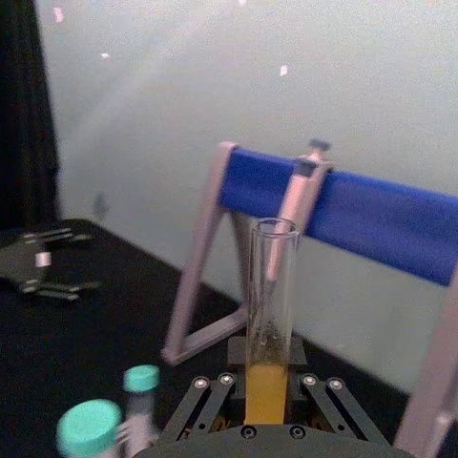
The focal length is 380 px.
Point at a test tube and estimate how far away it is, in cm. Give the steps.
Location: (263, 317)
Opposite edges: (248, 319), (292, 323)
Apparent size = √((292 − 248)² + (323 − 319)²) = 44 px
Actual size ≈ 1.5 cm
Distance from the camera = focal length × actual size / apparent size = 380 × 1.5 / 44 = 13.0 cm
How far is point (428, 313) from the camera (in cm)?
42.7
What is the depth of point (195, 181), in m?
0.65
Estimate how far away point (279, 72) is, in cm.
49.1
